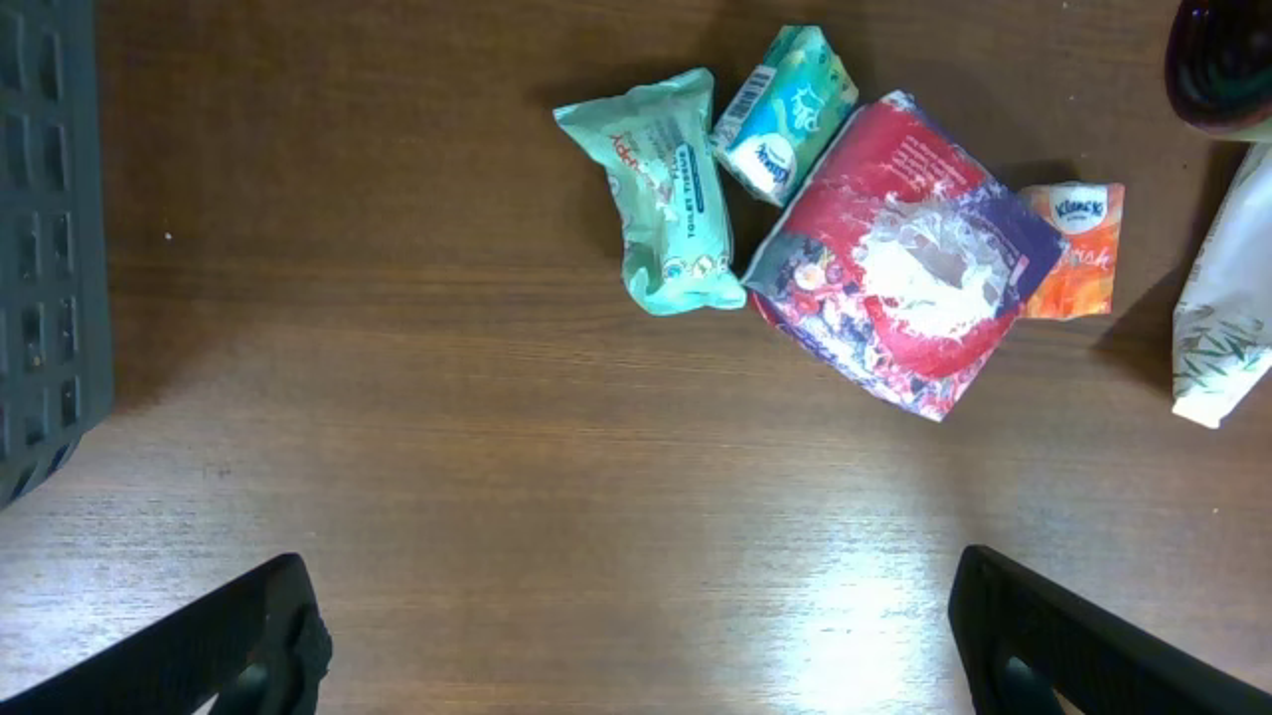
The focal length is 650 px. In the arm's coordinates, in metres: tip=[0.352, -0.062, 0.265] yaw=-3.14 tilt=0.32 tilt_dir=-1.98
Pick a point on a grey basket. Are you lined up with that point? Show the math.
Grey basket: pixel (54, 316)
Where the gripper would land: (568, 341)
Gap right in the image ≈ -0.227 m
Gap up in the image ≈ 0.018 m
Image right, in the arm's axes = (cos(yaw), sin(yaw)) = (cos(-3.14), sin(-3.14)) = (-1.000, -0.002)
Image up, in the arm's axes = (-sin(yaw), cos(yaw)) = (0.002, -1.000)
Move = gap right * image right + gap up * image up = -0.227 * (-1.000, -0.002) + 0.018 * (0.002, -1.000) = (0.227, -0.018) m
Target = tip + move = (0.352, -0.062) + (0.227, -0.018) = (0.579, -0.080) m
Length of the move = sqrt(0.227^2 + (-0.018)^2) = 0.228 m
Lined up (within 0.02 m)? 0.228 >= 0.02, so no
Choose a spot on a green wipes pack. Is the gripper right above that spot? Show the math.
Green wipes pack: pixel (638, 130)
Where the gripper would land: (568, 341)
Gap right in the image ≈ 0.032 m
Gap up in the image ≈ 0.109 m
Image right, in the arm's axes = (cos(yaw), sin(yaw)) = (cos(-3.14), sin(-3.14)) = (-1.000, -0.002)
Image up, in the arm's axes = (-sin(yaw), cos(yaw)) = (0.002, -1.000)
Move = gap right * image right + gap up * image up = 0.032 * (-1.000, -0.002) + 0.109 * (0.002, -1.000) = (-0.032, -0.109) m
Target = tip + move = (0.352, -0.062) + (-0.032, -0.109) = (0.320, -0.171) m
Length of the move = sqrt((-0.032)^2 + (-0.109)^2) = 0.114 m
Lined up (within 0.02 m)? 0.114 >= 0.02, so no
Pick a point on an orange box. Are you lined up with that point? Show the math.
Orange box: pixel (1080, 207)
Where the gripper would land: (568, 341)
Gap right in the image ≈ 0.290 m
Gap up in the image ≈ 0.081 m
Image right, in the arm's axes = (cos(yaw), sin(yaw)) = (cos(-3.14), sin(-3.14)) = (-1.000, -0.002)
Image up, in the arm's axes = (-sin(yaw), cos(yaw)) = (0.002, -1.000)
Move = gap right * image right + gap up * image up = 0.290 * (-1.000, -0.002) + 0.081 * (0.002, -1.000) = (-0.290, -0.082) m
Target = tip + move = (0.352, -0.062) + (-0.290, -0.082) = (0.062, -0.144) m
Length of the move = sqrt((-0.290)^2 + (-0.082)^2) = 0.301 m
Lined up (within 0.02 m)? 0.301 >= 0.02, so no
